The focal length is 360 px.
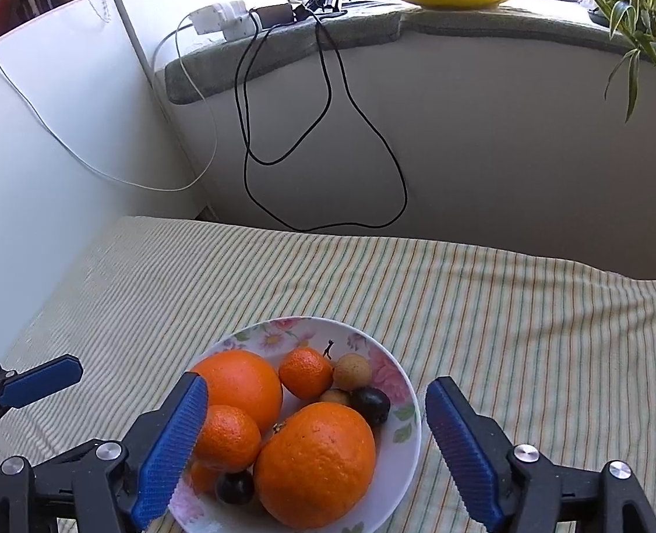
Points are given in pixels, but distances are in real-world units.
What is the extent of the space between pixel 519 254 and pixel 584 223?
238mm

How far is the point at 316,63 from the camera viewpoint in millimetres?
422

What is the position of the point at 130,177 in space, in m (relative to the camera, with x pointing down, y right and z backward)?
(-0.163, -0.349, -0.559)

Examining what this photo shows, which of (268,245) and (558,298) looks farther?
(268,245)

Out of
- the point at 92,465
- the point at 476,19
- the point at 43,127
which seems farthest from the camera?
the point at 43,127

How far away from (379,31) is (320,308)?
0.332m

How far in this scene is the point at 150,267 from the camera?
414 mm

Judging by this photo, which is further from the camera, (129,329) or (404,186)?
(404,186)

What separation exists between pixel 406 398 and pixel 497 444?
134 millimetres

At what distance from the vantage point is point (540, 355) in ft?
0.745

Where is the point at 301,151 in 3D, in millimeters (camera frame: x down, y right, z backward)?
(-179, -40, -538)

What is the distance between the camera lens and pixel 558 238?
17.85 inches

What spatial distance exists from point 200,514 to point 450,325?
0.224 meters

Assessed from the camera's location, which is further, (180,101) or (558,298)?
(180,101)

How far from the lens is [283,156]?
557 mm

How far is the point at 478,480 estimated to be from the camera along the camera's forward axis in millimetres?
68

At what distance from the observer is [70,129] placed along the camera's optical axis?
0.430 metres

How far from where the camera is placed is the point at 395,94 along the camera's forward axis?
41.8cm

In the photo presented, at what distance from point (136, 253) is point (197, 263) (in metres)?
0.127

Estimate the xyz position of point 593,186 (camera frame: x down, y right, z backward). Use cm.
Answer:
(-11.1, 35.4, -37.4)

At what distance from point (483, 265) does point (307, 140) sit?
0.336 metres

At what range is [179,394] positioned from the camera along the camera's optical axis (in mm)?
94

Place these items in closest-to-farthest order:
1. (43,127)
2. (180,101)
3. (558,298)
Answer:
1. (558,298)
2. (43,127)
3. (180,101)
